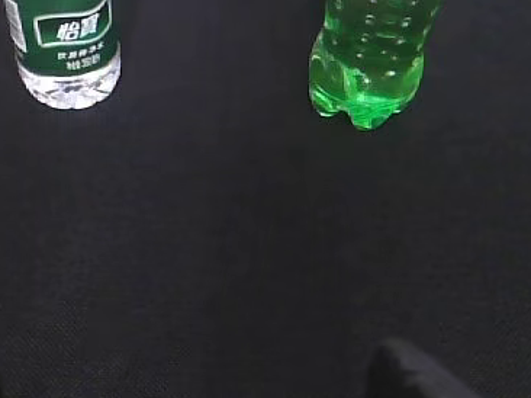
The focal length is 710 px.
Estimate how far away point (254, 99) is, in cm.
36.9
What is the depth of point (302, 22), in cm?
40.9
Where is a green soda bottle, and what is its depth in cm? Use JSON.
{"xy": [383, 18], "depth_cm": 30.5}
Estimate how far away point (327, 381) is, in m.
0.271
